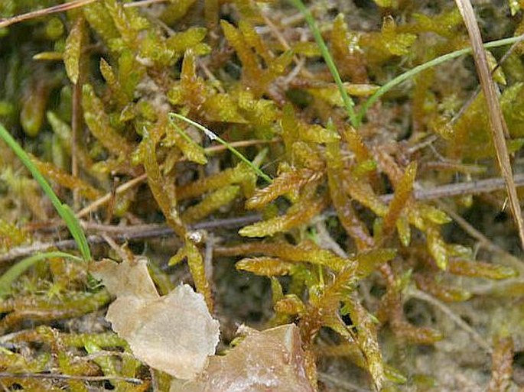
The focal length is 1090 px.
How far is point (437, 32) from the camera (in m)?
0.123
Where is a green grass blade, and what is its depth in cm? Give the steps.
Location: (225, 144)
Edge pixels: (170, 113), (272, 180)
Apparent size = sqrt((272 - 170)^2 + (180 - 113)^2) = 122 px
Physical size: about 1.3 cm
Depth = focal length * physical size / apparent size = 1090 * 1.3 / 122 = 11.6 cm
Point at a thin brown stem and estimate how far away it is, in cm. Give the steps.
Location: (145, 176)
Edge pixels: (76, 215), (277, 138)
Apparent size = sqrt((277 - 76)^2 + (215 - 138)^2) = 215 px
Physical size: about 2.4 cm
Depth = focal length * physical size / apparent size = 1090 * 2.4 / 215 = 12.2 cm
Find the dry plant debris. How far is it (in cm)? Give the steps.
Location: (158, 320)
Edge pixels: (97, 264), (206, 363)
Apparent size = sqrt((206 - 97)^2 + (363 - 264)^2) = 147 px
Physical size: about 1.5 cm
Depth = focal length * physical size / apparent size = 1090 * 1.5 / 147 = 11.1 cm
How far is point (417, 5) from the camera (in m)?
0.126
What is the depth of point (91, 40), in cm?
12.6
